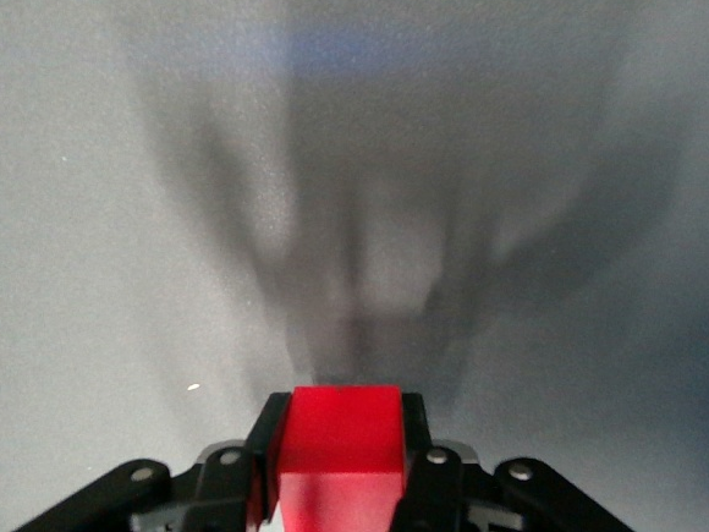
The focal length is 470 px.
Input: How much distance lies between the cube at 340,455 and the surface at 650,93, point to point?
Output: 12.2 cm
Input: How far is the surface at 456,36 from where the picture was taken?
Output: 10.9 cm
Input: quick q: the surface at 421,346 farther from cam than the cube at 340,455? Write 1 for yes and 0 for no.
Output: 1
Input: what depth is the surface at 650,93 at
Output: 11.5 cm
Input: Judging from the image, how far is the surface at 504,15 from the surface at 421,346?
Output: 10.3 cm
